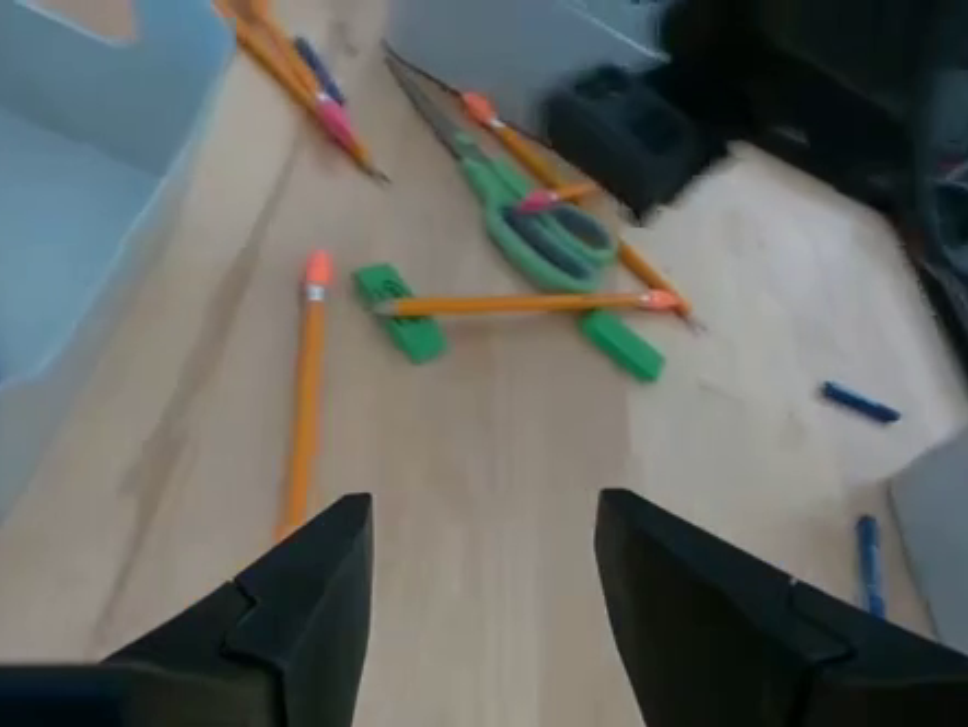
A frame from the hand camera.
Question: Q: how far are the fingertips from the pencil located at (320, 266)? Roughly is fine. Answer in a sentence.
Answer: I'd put it at 21 cm.

